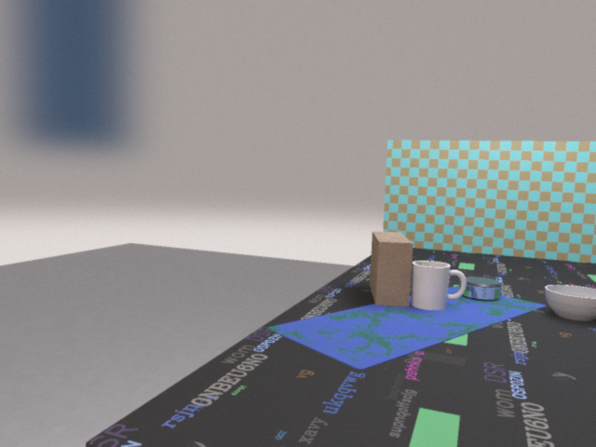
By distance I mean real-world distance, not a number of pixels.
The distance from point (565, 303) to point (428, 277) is 245 mm.
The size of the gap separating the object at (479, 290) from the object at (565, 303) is 87 mm.
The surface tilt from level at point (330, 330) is 0°.
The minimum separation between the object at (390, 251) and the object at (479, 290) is 123 mm.
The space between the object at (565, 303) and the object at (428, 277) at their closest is 148 mm.
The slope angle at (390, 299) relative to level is 90°.
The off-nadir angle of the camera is 84°.
